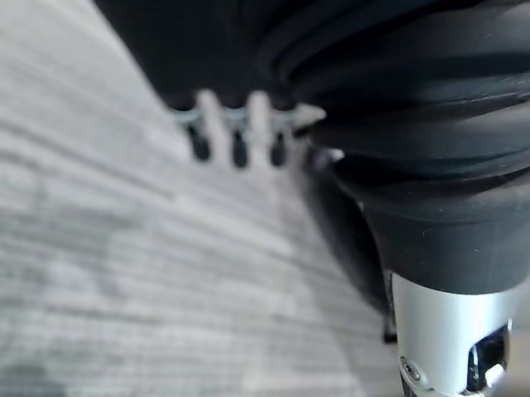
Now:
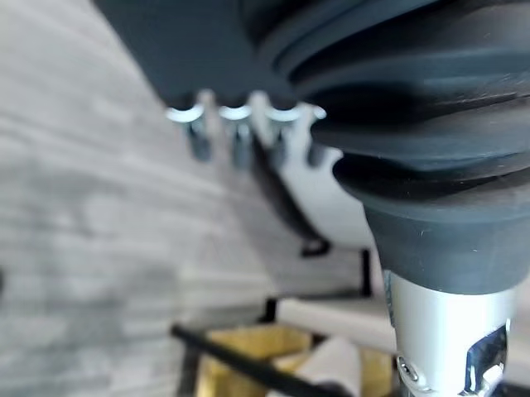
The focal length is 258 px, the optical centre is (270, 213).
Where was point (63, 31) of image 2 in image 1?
[117, 47]
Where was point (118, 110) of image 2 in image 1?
[173, 143]
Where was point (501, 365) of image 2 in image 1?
on the gripper
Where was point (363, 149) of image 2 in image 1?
on the gripper
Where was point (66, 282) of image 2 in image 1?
out of view
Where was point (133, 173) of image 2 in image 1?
[187, 224]
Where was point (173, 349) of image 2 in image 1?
out of view
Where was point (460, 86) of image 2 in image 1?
on the gripper
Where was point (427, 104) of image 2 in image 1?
on the gripper
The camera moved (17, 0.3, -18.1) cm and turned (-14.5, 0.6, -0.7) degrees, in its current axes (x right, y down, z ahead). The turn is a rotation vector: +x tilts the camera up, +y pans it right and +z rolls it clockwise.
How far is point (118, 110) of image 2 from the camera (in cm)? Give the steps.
Match in image 1: (173, 143)
Lens distortion: small
With the camera's turn undone = (173, 143) rotated by (14.5, -0.6, 0.7) degrees = (160, 64)
Disparity in y = 64 - 110 = -46 px
Pixels from centre = 64 - 213 = -149 px
Depth = (focal length × move down - pixels from centre × move ahead) / disparity = (258 × 0.3 - (-149) × (-18.1)) / (-46) = (77.4 - 2696.9) / (-46) = -2619.5 / (-46) = 56.9 cm
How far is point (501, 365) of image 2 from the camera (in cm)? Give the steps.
Match in image 1: it moves with the camera, so can't triangulate
Depth by eye ≈ 10.4 cm
